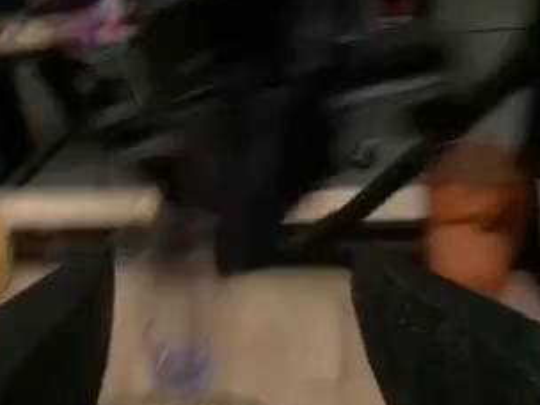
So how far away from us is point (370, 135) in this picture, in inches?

10.6 in.

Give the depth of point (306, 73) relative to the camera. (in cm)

25.0 cm.

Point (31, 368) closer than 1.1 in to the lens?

No.

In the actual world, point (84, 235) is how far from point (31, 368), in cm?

69.0 cm.

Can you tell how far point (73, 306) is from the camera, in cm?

7.7 cm.

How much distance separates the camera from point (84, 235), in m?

0.719 m.

